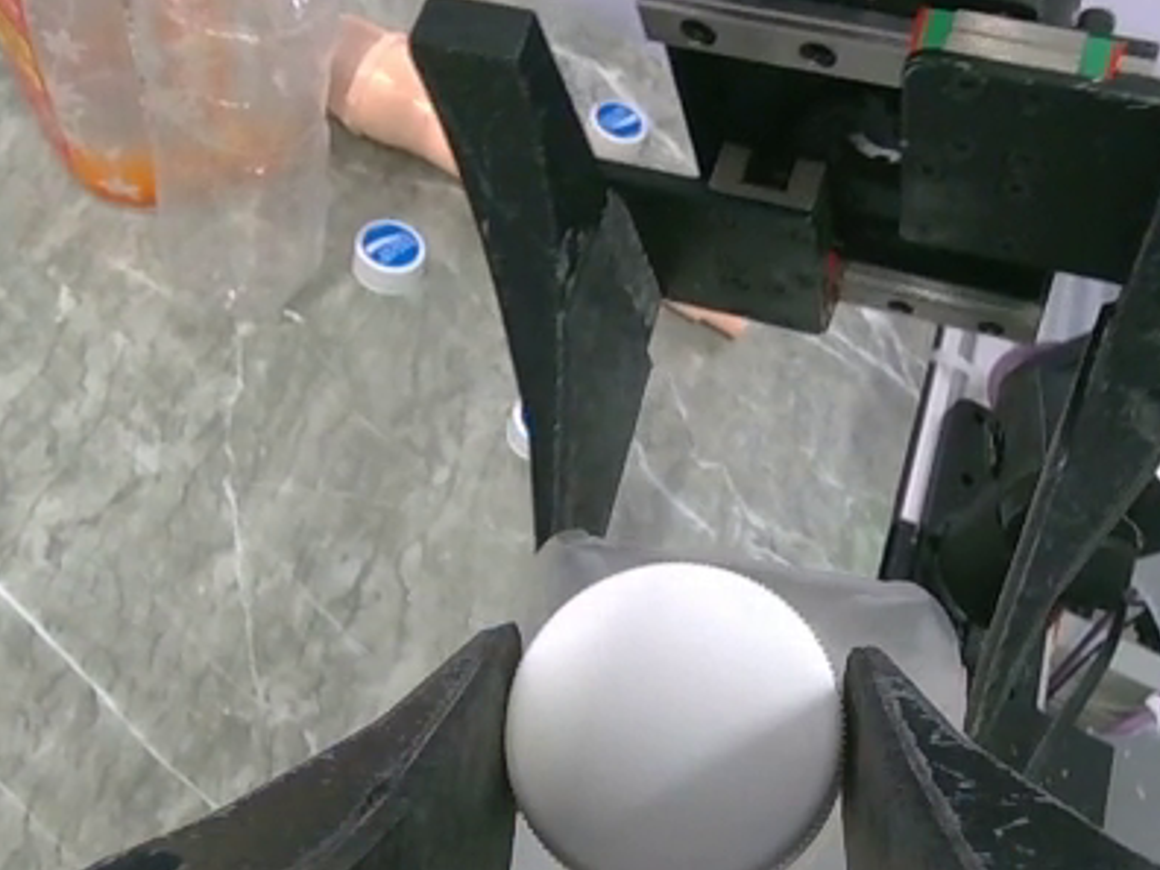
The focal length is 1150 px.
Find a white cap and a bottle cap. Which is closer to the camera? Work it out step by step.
White cap: pixel (672, 707), depth ≈ 12.8 cm
Bottle cap: pixel (393, 253), depth ≈ 49.9 cm
Compare the depths: 12.8 < 49.9
Closer to the camera: white cap
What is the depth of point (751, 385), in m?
0.55
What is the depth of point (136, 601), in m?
0.41
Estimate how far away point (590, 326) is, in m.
0.22
